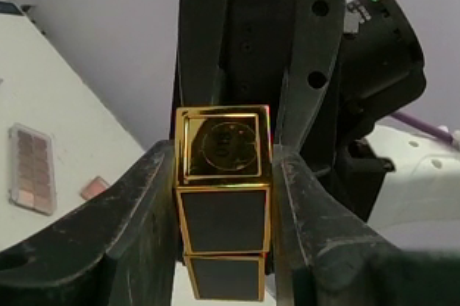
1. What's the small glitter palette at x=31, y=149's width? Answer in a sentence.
The small glitter palette at x=31, y=149 has a width of 5cm.
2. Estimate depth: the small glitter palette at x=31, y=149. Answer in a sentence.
From the lens, the small glitter palette at x=31, y=149 is about 71cm away.
